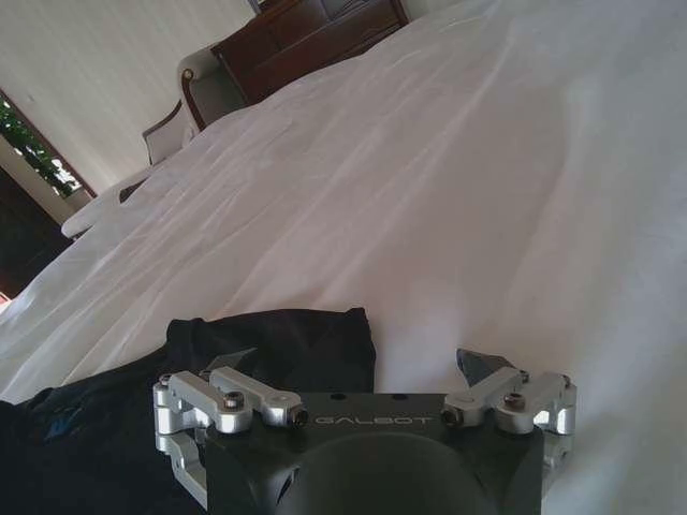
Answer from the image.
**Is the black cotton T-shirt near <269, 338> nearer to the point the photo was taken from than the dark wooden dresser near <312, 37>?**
Yes.

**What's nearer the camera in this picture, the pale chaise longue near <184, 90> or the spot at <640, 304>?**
The spot at <640, 304>.

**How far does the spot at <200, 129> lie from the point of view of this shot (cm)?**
268.4 centimeters.

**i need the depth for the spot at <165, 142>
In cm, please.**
347.1 centimeters.

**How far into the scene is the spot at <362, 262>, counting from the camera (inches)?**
11.5 inches.

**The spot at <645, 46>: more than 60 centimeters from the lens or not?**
No.

